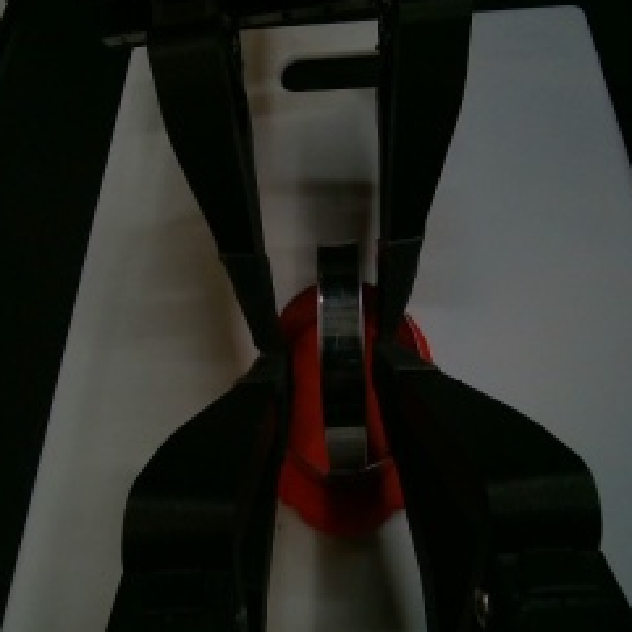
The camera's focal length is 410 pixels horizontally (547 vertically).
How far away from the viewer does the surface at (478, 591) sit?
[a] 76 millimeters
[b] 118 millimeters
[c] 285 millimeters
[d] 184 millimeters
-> a
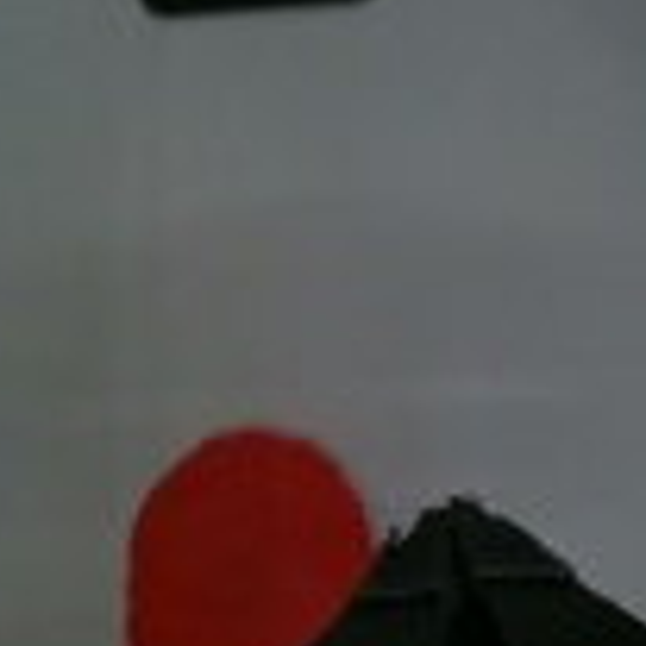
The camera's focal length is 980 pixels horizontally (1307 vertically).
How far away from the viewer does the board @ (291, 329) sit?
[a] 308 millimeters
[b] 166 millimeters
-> a
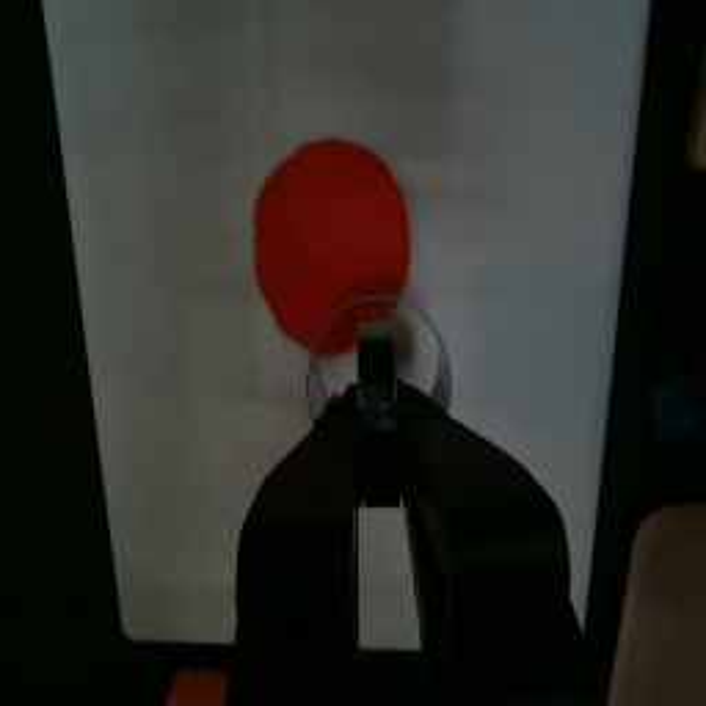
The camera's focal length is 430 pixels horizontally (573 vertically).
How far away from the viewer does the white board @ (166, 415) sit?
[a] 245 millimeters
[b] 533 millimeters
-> a
